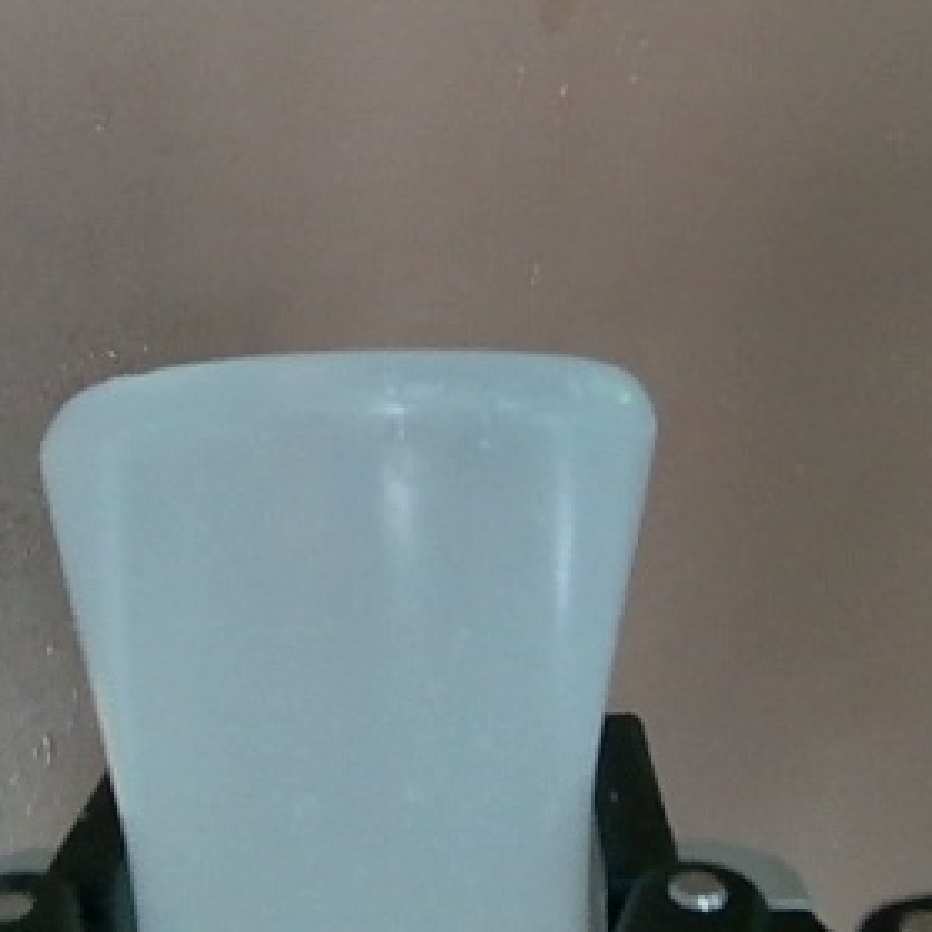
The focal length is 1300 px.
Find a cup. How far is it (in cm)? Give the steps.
Position in the image: (349, 562)
Edge pixels: (101, 724), (599, 724)
Span in pixels = 599 - 101 = 498 px
Real span ≈ 5.4 cm
Distance from the camera = focal length · real span / span in pixels = 1300 · 5.4 / 498 = 14.1 cm
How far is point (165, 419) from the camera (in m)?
0.143
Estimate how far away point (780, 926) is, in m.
0.117
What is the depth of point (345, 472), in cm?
14.1
